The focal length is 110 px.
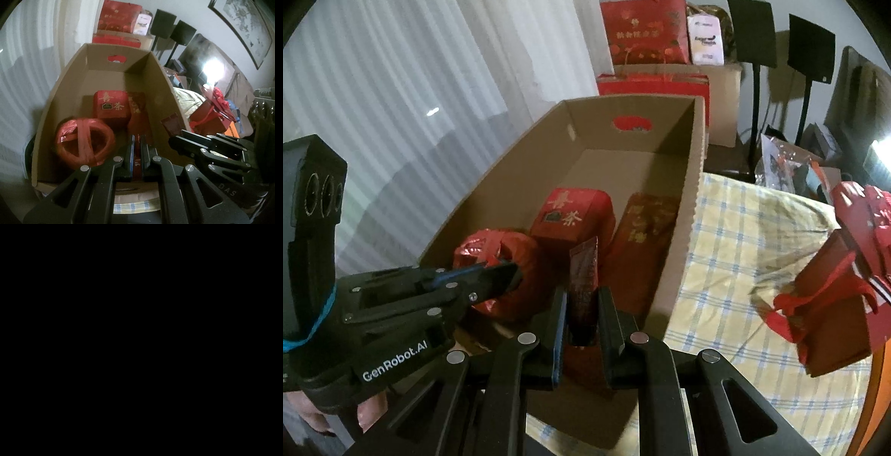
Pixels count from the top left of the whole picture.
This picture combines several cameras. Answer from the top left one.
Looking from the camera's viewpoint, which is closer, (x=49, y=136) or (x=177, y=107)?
(x=49, y=136)

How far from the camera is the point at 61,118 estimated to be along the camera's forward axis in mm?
166

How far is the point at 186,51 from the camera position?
3.167 feet

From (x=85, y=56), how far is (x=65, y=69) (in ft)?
0.46

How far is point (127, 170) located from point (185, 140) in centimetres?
8.0

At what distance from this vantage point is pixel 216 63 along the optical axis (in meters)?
0.77

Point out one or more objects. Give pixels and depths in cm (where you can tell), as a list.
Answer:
- flat red packet (138, 110): 28.3 cm
- slim red packet (137, 160)
- red tea box (110, 107): 20.1 cm

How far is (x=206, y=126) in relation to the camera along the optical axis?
0.29m

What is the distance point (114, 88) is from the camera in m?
0.33

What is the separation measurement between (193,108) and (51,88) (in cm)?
57.5

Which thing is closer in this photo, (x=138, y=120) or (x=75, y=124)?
(x=75, y=124)

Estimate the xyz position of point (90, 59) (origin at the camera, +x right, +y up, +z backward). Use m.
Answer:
(-0.161, 0.180, -0.314)

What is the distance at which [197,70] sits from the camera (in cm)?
79.2

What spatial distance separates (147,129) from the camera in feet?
0.85

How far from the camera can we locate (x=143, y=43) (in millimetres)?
605

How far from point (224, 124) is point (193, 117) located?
118mm

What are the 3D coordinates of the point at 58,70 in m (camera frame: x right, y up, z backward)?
(-0.300, 0.158, -0.303)

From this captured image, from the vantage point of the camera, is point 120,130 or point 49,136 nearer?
point 49,136
